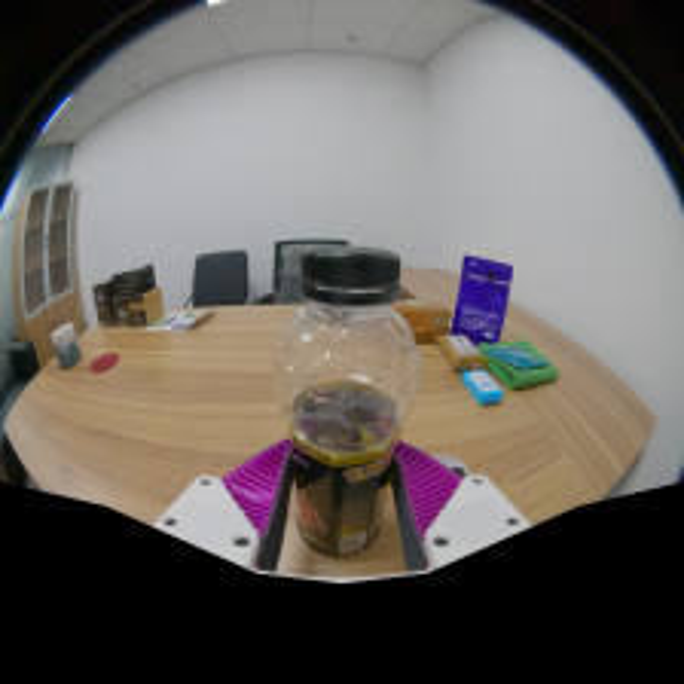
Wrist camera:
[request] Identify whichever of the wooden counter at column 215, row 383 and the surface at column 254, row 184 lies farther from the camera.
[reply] Farther: the surface at column 254, row 184
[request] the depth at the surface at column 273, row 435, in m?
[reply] Looks like 0.308 metres.
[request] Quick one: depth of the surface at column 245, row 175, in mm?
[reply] I'd say 1476 millimetres.
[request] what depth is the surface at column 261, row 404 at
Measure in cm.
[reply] 36.1 centimetres from the camera.
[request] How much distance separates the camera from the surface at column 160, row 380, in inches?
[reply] I'd estimate 15.4 inches.
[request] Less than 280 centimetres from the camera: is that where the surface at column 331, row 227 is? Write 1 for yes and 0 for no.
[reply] 1
